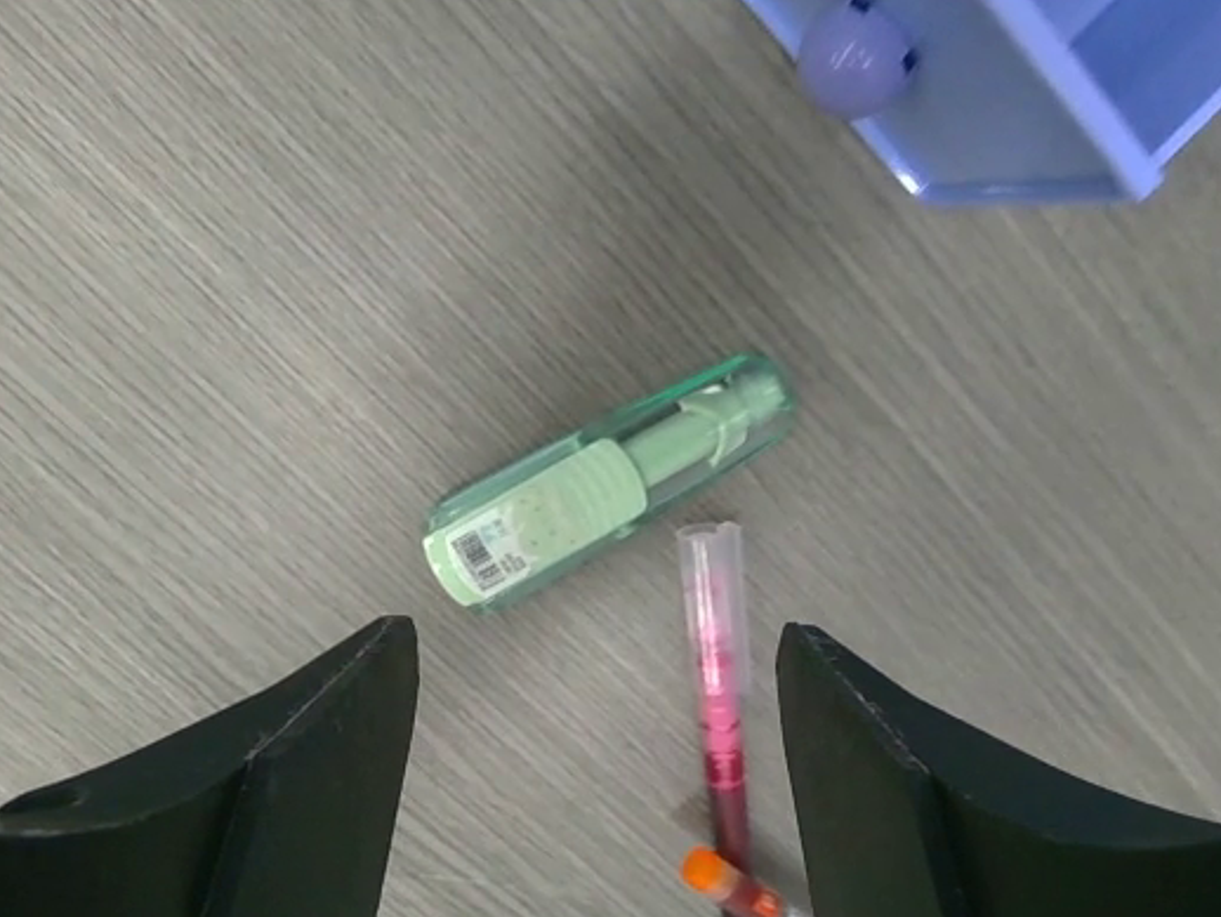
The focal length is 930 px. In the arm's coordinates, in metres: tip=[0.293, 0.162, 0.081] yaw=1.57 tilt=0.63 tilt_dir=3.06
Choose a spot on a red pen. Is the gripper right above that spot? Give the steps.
Red pen: pixel (710, 548)
Spot straight below the gripper: (586, 552)
Gap right in the picture ≈ 0.028 m
Gap up in the picture ≈ -0.001 m
Picture right, in the arm's axes = (cos(yaw), sin(yaw)) = (cos(1.57), sin(1.57)) = (0.001, 1.000)
Picture up, in the arm's axes = (-sin(yaw), cos(yaw)) = (-1.000, 0.001)
Move = gap right × picture right + gap up × picture up = 0.028 × (0.001, 1.000) + (-0.001) × (-1.000, 0.001) = (0.001, 0.028) m
New position = tip + move = (0.293, 0.162) + (0.001, 0.028) = (0.294, 0.190) m
Length of the move = √(0.001² + 0.028²) = 0.028 m
Lined up (within 0.02 m)? 0.028 ≥ 0.02, so no
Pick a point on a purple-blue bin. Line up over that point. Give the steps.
Purple-blue bin: pixel (1061, 81)
Spot straight below the gripper: (586, 552)
Gap right in the picture ≈ 0.060 m
Gap up in the picture ≈ 0.082 m
Picture right, in the arm's axes = (cos(yaw), sin(yaw)) = (cos(1.57), sin(1.57)) = (0.001, 1.000)
Picture up, in the arm's axes = (-sin(yaw), cos(yaw)) = (-1.000, 0.001)
Move = gap right × picture right + gap up × picture up = 0.060 × (0.001, 1.000) + 0.082 × (-1.000, 0.001) = (-0.082, 0.060) m
New position = tip + move = (0.293, 0.162) + (-0.082, 0.060) = (0.211, 0.222) m
Length of the move = √((-0.082)² + 0.060²) = 0.102 m
Lined up before the move (within 0.02 m)? 0.102 ≥ 0.02, so no
